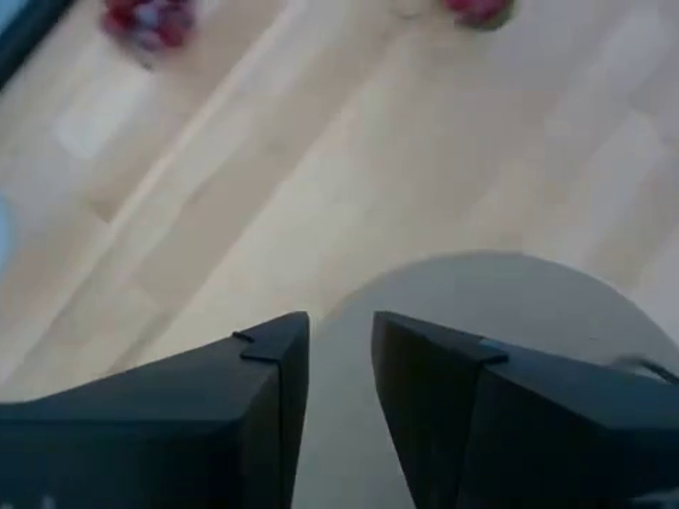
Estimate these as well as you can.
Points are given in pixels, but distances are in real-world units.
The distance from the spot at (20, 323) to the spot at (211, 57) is 0.274 m.
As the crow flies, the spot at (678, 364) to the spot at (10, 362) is 0.552 m.
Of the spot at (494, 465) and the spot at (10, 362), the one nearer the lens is the spot at (494, 465).
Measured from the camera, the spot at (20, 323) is 0.353 m away.
